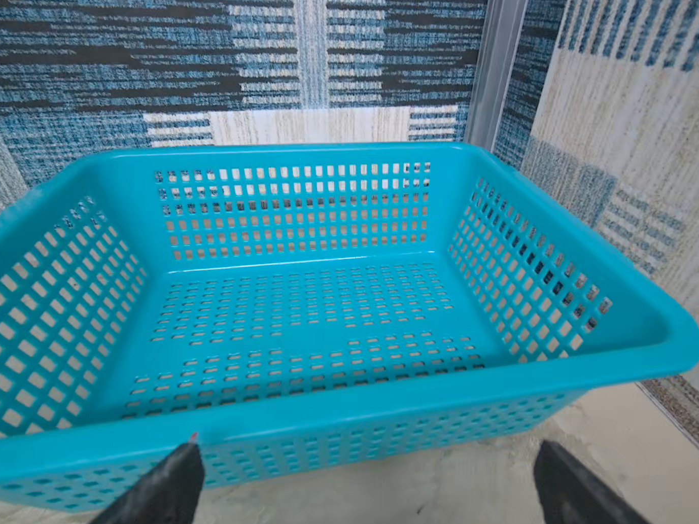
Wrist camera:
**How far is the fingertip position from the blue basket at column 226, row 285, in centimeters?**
approx. 26.4 cm

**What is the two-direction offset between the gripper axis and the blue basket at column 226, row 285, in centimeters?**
12.9 cm to the left, then 6.7 cm down

